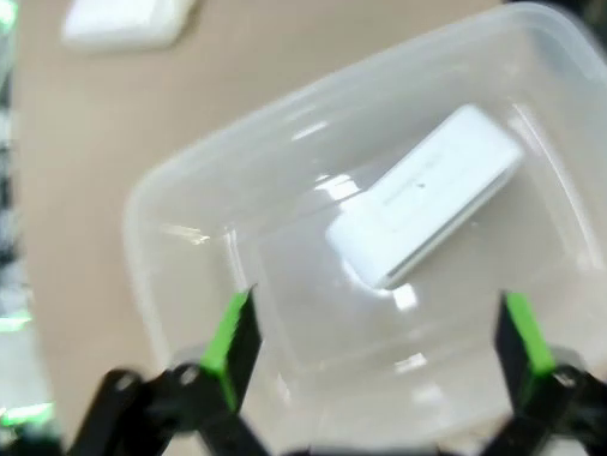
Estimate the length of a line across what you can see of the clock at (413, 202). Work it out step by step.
Actual size ~ 13.1 cm
Endpoints: (348, 264), (497, 125)
Size in pixels = sqrt((497 - 348)**2 + (264 - 125)**2) = 204 px
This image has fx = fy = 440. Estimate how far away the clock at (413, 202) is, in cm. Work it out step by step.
Distance = focal length * actual size / size in pixels = 440 * 13.1 / 204 = 28.3 cm
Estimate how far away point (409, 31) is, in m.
0.373
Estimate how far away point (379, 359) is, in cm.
31.2
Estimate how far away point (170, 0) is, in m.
0.383
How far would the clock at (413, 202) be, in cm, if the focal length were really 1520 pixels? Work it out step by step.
Distance = focal length * actual size / size in pixels = 1520 * 13.1 / 204 = 97.6 cm
